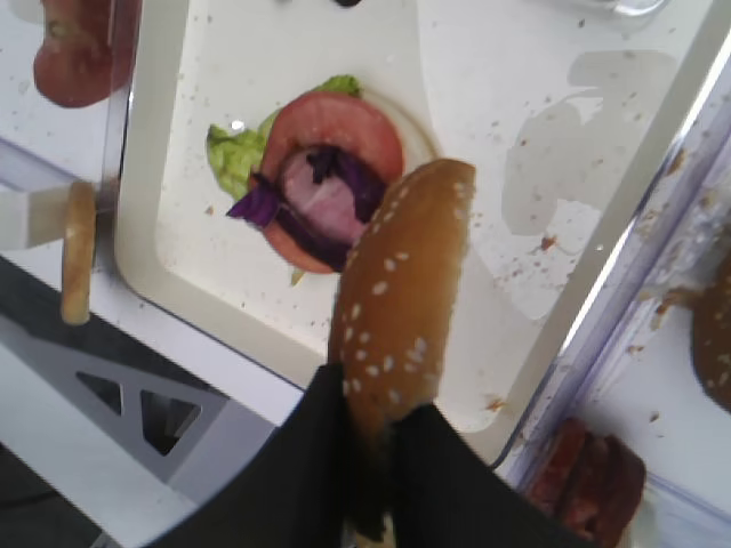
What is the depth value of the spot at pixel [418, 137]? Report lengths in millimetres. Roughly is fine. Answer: 257 millimetres
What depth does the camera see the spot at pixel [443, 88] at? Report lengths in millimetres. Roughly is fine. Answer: 257 millimetres
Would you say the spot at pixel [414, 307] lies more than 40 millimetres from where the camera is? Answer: Yes
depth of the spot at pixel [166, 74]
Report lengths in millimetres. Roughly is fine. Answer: 307 millimetres
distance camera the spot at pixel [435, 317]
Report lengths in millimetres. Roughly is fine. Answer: 92 millimetres
